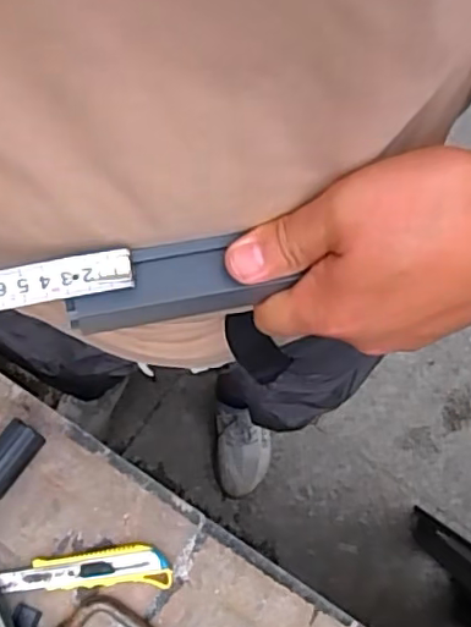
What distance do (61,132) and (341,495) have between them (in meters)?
1.229

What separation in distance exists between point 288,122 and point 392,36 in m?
0.053

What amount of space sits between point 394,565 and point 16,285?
3.999 feet

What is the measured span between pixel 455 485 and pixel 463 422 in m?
0.133

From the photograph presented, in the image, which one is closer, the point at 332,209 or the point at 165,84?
the point at 165,84

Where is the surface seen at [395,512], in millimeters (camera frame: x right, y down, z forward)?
(324, 405, 1387)

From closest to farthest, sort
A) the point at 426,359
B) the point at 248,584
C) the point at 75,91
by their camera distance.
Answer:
the point at 75,91 → the point at 248,584 → the point at 426,359

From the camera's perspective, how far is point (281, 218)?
326 mm

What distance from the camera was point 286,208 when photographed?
324 millimetres

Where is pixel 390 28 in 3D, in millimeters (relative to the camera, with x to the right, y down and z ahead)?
(51, -92, 240)

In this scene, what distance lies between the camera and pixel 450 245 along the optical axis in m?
0.285

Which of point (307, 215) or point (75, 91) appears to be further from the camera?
point (307, 215)

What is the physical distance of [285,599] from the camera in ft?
2.198

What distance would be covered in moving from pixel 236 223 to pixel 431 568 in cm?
121.6

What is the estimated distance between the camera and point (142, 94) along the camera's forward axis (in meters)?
0.262

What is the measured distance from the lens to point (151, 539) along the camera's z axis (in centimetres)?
68.0

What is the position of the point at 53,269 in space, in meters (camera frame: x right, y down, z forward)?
(-0.083, -0.019, 0.316)

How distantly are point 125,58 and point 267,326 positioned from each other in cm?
15.5

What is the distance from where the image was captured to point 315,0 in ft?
0.757

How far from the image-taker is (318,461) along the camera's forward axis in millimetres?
1402

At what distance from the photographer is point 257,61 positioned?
0.255 meters

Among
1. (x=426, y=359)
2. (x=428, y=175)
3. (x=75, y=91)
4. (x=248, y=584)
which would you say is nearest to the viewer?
(x=75, y=91)
